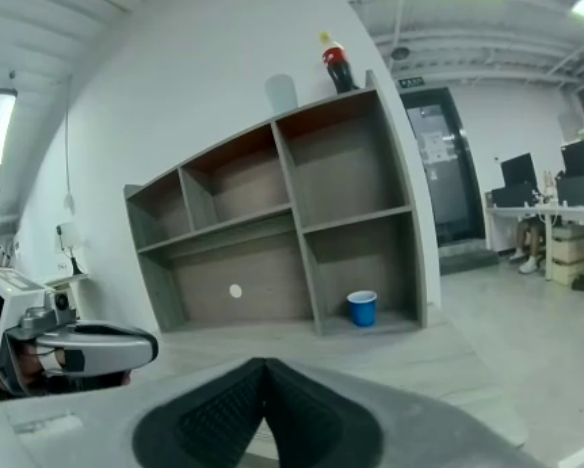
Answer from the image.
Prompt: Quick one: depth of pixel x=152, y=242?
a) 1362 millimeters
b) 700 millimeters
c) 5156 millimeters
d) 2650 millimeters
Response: b)

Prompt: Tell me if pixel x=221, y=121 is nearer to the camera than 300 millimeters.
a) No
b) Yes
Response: a)

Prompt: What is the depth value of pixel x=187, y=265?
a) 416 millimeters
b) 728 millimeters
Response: b)

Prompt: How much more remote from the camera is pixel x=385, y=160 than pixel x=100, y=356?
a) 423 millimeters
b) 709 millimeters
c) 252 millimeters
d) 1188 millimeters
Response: a)

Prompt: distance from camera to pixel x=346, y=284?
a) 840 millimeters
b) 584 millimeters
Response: b)

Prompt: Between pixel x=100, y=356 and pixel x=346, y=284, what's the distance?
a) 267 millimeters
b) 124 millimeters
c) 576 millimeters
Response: c)

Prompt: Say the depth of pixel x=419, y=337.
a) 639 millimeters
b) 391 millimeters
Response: b)

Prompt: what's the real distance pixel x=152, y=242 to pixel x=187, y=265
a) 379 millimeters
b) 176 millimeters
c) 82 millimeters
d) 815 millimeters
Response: b)

